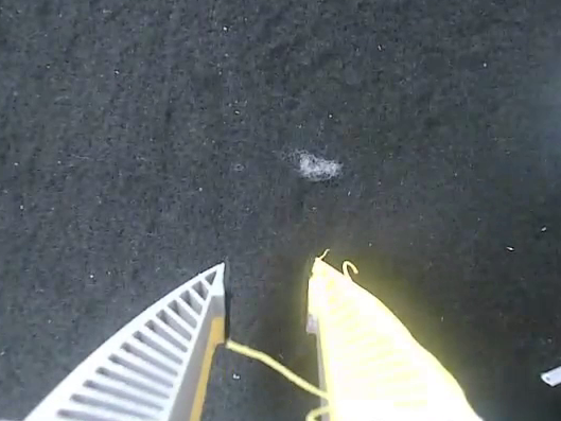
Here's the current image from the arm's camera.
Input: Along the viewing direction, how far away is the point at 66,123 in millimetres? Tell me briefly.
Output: In camera coordinates, the point at 66,123 has a depth of 168 millimetres.
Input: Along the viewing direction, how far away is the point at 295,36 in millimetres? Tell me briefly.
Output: In camera coordinates, the point at 295,36 has a depth of 168 millimetres.
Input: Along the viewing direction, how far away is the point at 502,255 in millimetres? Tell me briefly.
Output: In camera coordinates, the point at 502,255 has a depth of 147 millimetres.
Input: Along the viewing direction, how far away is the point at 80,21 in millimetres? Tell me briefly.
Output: In camera coordinates, the point at 80,21 has a depth of 176 millimetres.
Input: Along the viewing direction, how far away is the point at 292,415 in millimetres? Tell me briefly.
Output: In camera coordinates, the point at 292,415 has a depth of 143 millimetres.
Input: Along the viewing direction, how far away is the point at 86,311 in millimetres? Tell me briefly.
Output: In camera coordinates, the point at 86,311 has a depth of 154 millimetres.
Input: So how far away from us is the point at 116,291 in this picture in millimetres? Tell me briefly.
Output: Measured from the camera, the point at 116,291 is 154 millimetres away.
